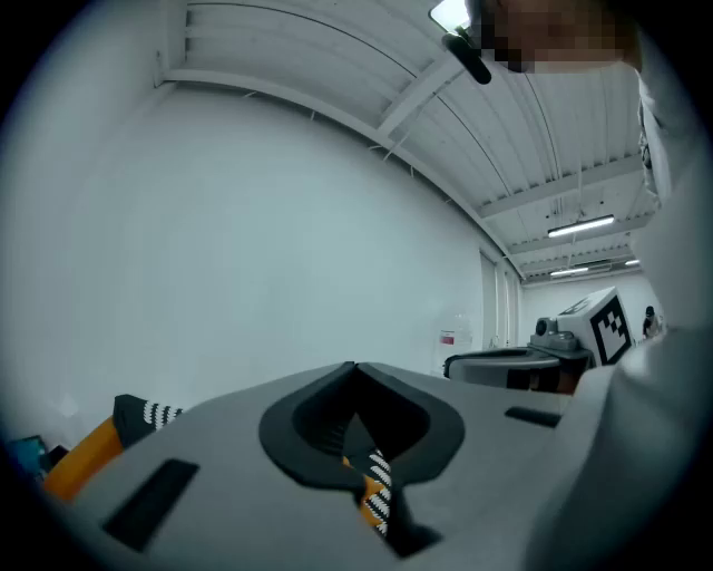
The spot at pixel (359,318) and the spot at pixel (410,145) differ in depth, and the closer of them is the spot at pixel (359,318).
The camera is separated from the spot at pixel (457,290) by 5.8 feet.
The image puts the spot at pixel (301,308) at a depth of 2.9 feet.
